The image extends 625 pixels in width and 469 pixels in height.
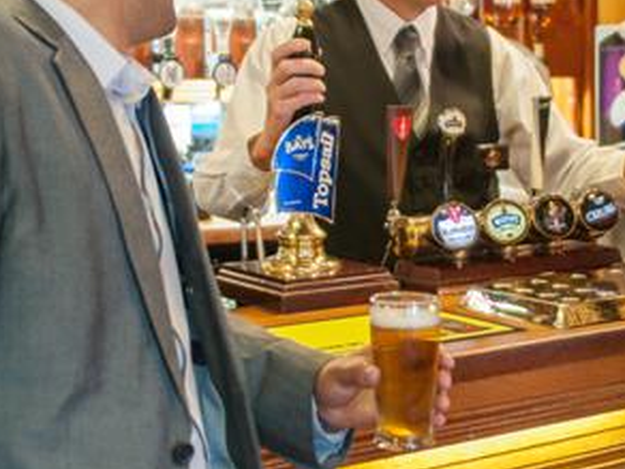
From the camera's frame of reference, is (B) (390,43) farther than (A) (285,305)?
Yes

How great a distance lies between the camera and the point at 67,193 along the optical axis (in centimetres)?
114

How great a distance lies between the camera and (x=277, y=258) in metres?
2.31

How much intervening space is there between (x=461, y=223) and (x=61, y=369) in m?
1.34

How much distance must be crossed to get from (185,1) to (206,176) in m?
1.99

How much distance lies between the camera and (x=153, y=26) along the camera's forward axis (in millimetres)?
1333

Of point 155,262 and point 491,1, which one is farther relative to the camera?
point 491,1

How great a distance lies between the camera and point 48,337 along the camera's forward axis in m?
1.13

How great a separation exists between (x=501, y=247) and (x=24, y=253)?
1.46 metres

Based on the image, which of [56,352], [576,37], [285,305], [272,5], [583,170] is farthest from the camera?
[576,37]

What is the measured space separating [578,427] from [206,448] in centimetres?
101

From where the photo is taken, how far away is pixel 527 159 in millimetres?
3065

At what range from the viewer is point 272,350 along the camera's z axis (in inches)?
61.2

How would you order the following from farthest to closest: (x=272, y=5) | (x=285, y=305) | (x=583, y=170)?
1. (x=272, y=5)
2. (x=583, y=170)
3. (x=285, y=305)

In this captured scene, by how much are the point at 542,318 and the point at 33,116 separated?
113 cm

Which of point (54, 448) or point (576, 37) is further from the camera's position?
point (576, 37)

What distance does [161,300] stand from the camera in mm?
1205

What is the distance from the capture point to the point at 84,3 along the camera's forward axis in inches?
49.7

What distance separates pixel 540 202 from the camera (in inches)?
98.7

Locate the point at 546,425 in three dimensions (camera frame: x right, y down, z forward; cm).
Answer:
(36, 29, 200)

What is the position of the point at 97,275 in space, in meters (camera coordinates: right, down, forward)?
(-0.19, 0.03, 1.16)

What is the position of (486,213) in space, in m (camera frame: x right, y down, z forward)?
(0.32, -0.04, 2.41)

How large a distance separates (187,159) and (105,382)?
3509 mm
